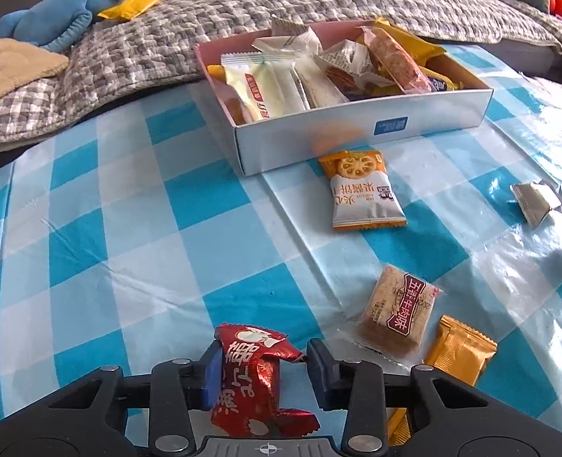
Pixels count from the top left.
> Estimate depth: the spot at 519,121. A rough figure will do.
0.30 metres from the camera.
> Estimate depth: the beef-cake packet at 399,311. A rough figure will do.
0.16 metres from the camera.
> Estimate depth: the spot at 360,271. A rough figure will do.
0.20 metres from the camera.
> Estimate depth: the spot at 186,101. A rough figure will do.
0.33 metres from the camera.
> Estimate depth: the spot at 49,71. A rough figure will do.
0.37 metres from the camera.
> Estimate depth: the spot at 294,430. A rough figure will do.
0.12 metres from the camera.
